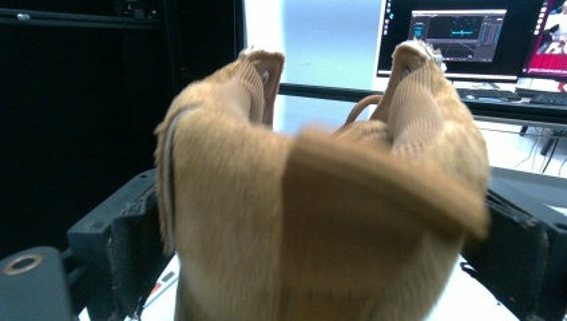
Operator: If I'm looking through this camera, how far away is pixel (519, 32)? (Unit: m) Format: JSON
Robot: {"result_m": 1.21}
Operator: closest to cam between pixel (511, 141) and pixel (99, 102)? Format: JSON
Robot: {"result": "pixel (99, 102)"}
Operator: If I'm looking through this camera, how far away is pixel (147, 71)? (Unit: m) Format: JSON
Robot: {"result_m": 1.25}
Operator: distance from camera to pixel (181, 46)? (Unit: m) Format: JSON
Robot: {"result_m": 1.28}
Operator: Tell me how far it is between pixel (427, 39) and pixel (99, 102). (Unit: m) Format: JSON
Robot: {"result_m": 1.42}
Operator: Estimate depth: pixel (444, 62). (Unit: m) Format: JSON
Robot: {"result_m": 1.32}
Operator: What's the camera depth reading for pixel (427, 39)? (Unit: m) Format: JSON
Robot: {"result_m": 1.31}
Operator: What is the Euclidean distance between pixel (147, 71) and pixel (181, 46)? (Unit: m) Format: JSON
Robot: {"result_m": 0.18}
